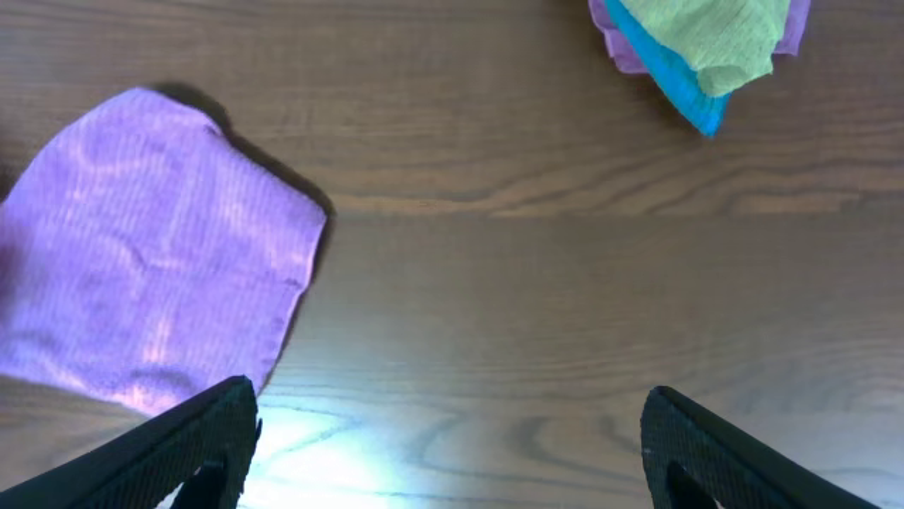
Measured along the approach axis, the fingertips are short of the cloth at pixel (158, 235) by 12.4in.
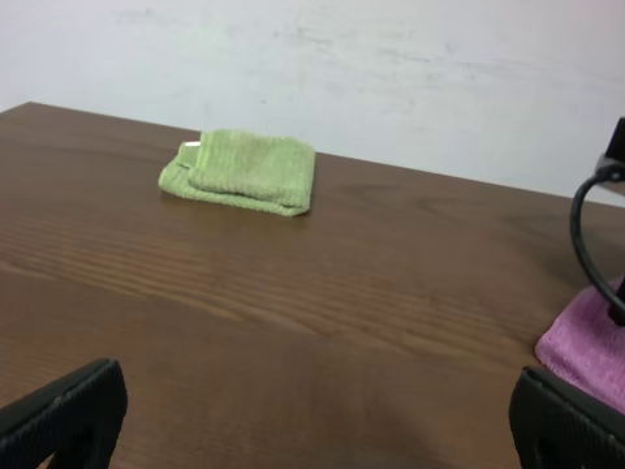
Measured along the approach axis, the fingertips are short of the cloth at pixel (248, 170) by 15.5in.
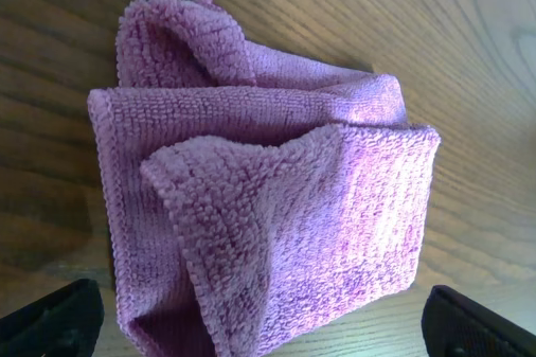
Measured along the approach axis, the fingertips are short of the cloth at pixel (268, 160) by 0.6in.
